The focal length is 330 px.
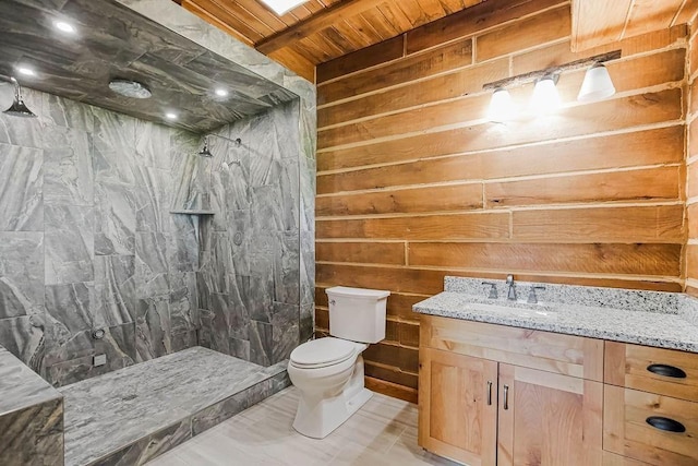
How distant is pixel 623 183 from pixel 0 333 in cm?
418

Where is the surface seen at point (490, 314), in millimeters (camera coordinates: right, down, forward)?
(727, 421, 1675)

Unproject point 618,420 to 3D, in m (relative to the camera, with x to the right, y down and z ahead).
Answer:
(1.14, 0.79, 1.38)

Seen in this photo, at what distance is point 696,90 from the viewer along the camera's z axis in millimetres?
1588

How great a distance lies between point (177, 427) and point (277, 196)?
1.85m

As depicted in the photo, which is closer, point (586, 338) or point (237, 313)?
point (586, 338)

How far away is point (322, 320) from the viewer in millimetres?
2953

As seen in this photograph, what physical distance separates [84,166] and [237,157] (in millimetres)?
1255

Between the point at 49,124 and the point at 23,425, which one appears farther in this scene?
the point at 49,124

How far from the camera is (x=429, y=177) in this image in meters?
2.40

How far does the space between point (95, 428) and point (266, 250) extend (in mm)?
1676

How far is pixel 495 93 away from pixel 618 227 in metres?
1.05

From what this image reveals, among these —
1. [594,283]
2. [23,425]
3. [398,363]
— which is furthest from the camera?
[398,363]

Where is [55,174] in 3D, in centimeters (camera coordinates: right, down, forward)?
(-236, -47, 261)

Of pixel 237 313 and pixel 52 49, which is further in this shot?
pixel 237 313

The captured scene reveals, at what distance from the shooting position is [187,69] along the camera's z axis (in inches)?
90.3

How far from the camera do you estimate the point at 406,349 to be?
98.9 inches

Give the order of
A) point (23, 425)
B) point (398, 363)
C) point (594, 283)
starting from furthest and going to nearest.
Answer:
1. point (398, 363)
2. point (594, 283)
3. point (23, 425)

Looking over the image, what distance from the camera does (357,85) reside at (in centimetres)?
276

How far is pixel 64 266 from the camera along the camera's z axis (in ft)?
8.70

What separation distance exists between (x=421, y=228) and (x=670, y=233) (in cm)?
136

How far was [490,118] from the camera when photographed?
7.05ft

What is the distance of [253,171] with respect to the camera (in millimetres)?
3145
